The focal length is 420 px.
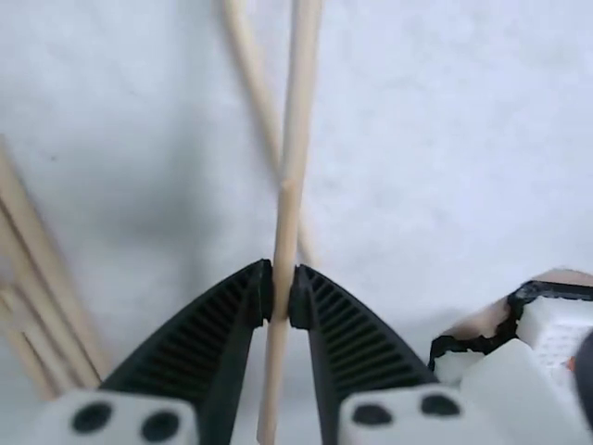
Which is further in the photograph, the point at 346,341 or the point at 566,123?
the point at 566,123

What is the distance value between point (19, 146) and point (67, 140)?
1.4cm

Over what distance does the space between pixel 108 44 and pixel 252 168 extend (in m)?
0.055

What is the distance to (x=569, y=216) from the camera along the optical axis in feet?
0.612

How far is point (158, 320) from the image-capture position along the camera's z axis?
0.186 m

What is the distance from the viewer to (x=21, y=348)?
181 mm

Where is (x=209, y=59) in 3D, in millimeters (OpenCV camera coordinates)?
(-23, -44, 118)

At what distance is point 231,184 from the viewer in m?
0.146

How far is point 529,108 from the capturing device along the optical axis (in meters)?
0.146

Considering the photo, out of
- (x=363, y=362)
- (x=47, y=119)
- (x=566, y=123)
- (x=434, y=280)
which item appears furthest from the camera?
(x=434, y=280)

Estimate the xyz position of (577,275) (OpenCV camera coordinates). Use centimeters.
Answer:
(14.0, 2.9, 20.6)

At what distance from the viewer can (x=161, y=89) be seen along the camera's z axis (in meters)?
0.121

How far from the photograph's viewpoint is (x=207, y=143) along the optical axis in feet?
0.441

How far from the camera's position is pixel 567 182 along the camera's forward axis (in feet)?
0.567

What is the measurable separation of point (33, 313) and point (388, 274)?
5.89 inches

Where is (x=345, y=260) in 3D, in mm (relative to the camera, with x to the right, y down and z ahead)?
(23, 19, 181)

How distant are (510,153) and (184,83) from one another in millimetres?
119

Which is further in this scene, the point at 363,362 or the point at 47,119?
the point at 47,119

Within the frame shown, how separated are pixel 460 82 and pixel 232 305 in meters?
0.099

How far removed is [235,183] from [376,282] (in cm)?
8.7

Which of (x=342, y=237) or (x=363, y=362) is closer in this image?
(x=363, y=362)

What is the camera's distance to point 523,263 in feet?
0.669

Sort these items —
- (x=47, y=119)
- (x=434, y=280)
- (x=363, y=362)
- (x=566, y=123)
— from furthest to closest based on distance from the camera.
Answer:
(x=434, y=280), (x=566, y=123), (x=47, y=119), (x=363, y=362)
